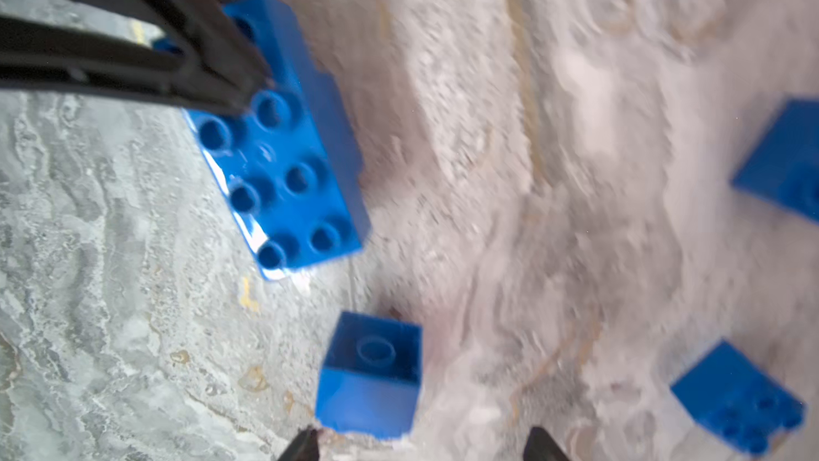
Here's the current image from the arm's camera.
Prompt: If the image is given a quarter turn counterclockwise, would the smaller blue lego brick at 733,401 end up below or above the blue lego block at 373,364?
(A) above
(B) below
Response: A

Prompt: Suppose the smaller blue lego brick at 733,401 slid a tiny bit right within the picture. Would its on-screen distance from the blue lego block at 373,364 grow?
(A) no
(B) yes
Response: B

